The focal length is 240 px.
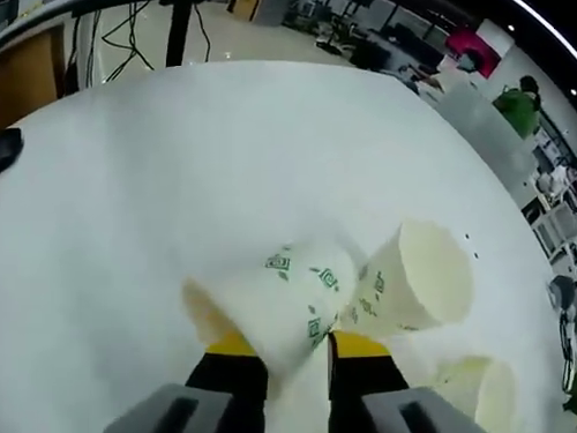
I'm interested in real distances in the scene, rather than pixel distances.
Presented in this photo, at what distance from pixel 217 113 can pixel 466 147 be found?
802 millimetres

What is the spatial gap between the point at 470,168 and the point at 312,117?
503 millimetres

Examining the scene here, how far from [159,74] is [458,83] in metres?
0.937

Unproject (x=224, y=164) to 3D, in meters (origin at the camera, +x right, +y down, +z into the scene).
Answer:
(-0.061, -0.049, 0.221)

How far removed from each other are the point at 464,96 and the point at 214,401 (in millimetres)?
1007

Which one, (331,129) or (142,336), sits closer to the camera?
(142,336)

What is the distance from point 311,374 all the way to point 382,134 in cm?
38.6

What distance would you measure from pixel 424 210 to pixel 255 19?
4.283 meters

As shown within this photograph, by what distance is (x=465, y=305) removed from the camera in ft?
0.364

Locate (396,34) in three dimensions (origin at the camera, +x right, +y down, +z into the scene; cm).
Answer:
(152.1, -262.0, 248.3)

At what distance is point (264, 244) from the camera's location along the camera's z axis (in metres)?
0.187

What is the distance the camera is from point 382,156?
337 mm

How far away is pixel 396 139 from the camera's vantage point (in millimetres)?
400

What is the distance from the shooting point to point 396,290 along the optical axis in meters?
0.116

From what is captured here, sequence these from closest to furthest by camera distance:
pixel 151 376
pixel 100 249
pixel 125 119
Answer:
pixel 151 376 → pixel 100 249 → pixel 125 119

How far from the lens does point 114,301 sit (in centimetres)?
12.2

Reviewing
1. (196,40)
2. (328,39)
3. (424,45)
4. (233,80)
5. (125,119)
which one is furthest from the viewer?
(328,39)

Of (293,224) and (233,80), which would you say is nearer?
(293,224)

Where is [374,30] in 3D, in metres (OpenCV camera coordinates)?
(1.293, -2.859, 2.735)

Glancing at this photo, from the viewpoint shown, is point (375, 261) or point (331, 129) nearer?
point (375, 261)

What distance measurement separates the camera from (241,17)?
3.104 meters

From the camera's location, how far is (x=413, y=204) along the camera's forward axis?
295 millimetres

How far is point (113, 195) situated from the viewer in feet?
0.530
